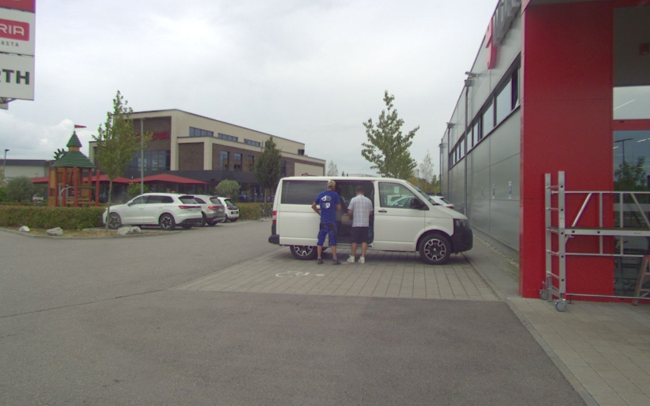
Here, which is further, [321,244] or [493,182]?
[493,182]

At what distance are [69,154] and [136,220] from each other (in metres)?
7.78

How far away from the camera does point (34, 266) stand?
32.1 feet

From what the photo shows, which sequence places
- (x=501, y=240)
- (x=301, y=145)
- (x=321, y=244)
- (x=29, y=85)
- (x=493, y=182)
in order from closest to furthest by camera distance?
(x=321, y=244) → (x=501, y=240) → (x=493, y=182) → (x=29, y=85) → (x=301, y=145)

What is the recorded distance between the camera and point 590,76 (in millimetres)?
6255

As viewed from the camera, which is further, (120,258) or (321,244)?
(120,258)

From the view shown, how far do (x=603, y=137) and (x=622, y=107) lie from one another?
1.41ft

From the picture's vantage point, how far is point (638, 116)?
6.26m

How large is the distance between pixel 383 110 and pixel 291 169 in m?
37.8

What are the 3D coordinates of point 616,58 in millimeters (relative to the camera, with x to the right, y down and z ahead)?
(3919, -1899, 6218)

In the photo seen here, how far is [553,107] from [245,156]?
1633 inches

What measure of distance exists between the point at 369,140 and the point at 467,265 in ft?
32.7

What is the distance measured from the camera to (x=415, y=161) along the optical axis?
1899 cm

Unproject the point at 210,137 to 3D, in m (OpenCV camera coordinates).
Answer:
(-10.41, -5.77, 40.45)

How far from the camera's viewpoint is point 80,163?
25.1 meters

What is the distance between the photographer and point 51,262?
34.1 ft

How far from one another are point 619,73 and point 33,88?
1606 inches

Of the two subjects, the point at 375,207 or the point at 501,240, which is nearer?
the point at 375,207

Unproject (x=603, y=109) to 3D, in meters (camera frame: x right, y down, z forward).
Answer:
(3.72, -1.22, 6.22)

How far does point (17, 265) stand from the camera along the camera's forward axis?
10.1 m

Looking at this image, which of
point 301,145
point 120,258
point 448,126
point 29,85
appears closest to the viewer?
point 120,258

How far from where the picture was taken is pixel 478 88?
55.5ft

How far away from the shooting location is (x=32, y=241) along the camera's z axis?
16.1 meters
